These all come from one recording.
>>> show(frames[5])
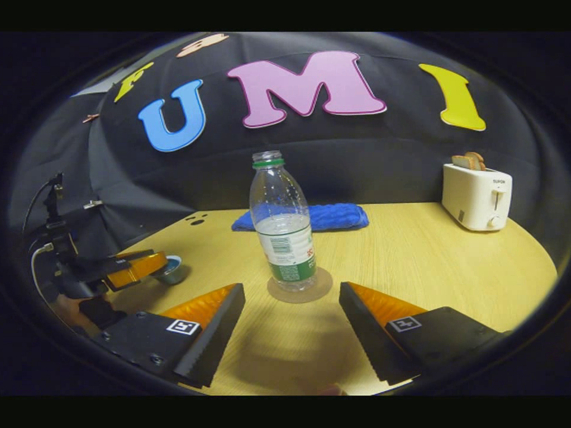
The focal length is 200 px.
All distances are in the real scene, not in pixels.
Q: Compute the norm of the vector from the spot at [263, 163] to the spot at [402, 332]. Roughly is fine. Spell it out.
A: Nineteen centimetres
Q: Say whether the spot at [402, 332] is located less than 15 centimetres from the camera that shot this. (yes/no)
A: Yes
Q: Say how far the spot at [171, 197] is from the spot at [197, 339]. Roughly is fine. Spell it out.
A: Eighty centimetres
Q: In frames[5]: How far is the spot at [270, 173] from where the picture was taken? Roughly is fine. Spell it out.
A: Nineteen centimetres
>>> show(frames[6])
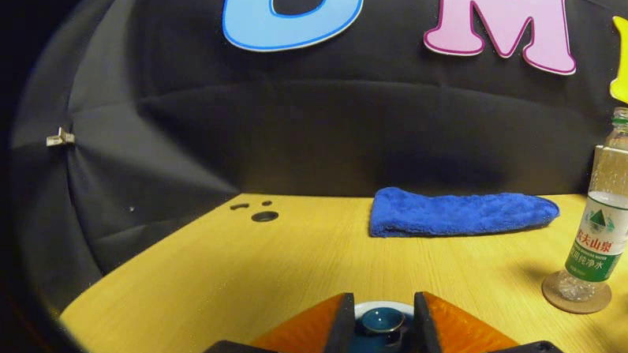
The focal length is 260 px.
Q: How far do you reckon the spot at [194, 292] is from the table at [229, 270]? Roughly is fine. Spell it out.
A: Six centimetres
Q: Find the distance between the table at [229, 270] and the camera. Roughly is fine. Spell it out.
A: Twenty-nine centimetres
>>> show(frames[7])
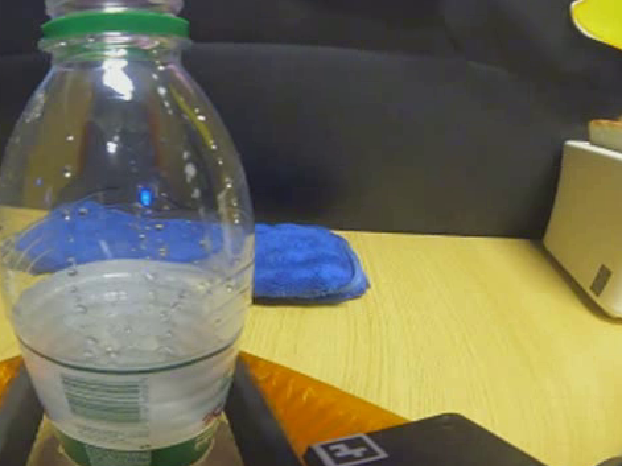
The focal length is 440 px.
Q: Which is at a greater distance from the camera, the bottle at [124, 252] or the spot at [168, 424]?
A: The spot at [168, 424]
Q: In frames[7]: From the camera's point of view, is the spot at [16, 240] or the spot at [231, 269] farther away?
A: The spot at [231, 269]
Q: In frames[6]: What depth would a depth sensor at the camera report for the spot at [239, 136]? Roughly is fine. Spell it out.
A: Fifty-two centimetres
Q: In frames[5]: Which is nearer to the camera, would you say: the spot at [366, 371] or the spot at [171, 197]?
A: The spot at [366, 371]
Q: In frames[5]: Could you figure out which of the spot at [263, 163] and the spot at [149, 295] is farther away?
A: The spot at [149, 295]
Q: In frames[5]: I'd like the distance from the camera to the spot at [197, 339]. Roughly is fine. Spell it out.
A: Six centimetres
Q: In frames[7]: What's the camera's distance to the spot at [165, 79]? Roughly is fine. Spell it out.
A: Nine centimetres
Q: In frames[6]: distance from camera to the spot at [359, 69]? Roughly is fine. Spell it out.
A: Forty centimetres
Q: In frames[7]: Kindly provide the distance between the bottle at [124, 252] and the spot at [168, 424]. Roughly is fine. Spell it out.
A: Six centimetres
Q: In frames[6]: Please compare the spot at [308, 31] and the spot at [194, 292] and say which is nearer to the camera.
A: The spot at [194, 292]
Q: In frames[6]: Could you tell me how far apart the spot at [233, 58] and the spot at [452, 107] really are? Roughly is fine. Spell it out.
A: Forty-three centimetres
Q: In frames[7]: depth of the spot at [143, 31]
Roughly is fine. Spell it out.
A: Eight centimetres
